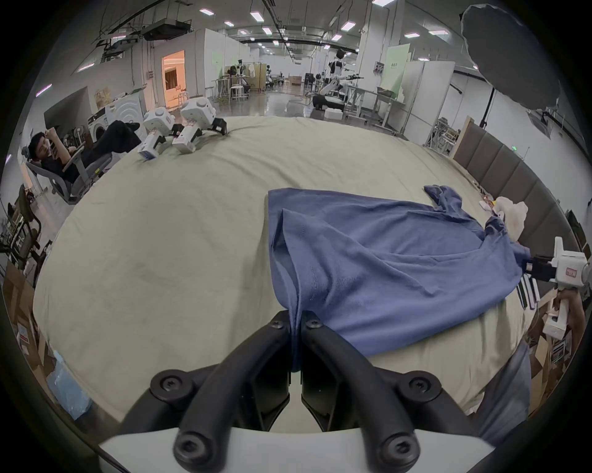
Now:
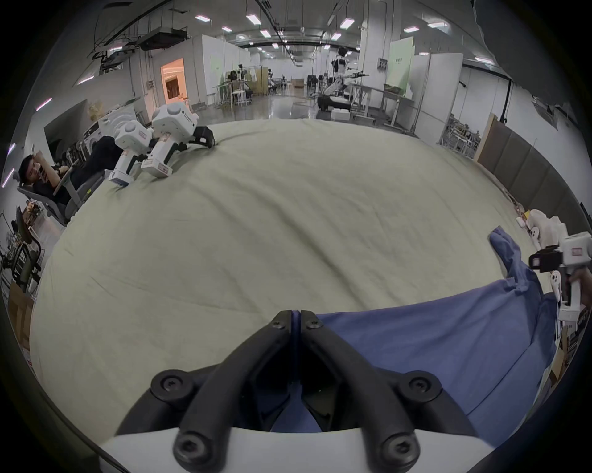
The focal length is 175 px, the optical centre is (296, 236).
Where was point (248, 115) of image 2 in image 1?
[245, 110]
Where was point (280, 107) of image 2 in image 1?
[276, 104]
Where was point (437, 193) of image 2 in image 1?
[401, 174]
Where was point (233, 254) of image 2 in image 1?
[255, 194]
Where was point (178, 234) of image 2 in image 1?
[212, 185]
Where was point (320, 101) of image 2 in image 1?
[315, 100]
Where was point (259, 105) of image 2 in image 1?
[255, 101]
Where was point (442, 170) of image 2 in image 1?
[412, 161]
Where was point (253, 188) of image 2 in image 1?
[264, 161]
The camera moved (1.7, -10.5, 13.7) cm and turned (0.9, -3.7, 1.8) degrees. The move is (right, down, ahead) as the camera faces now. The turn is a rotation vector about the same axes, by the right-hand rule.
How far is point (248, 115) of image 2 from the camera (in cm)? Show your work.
Match in image 1: (245, 110)
Lens distortion: too large to triangulate
Estimated depth ≈ 296.2 cm
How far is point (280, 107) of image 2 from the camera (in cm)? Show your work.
Match in image 1: (276, 104)
Lens distortion: too large to triangulate
Estimated depth ≈ 335.3 cm
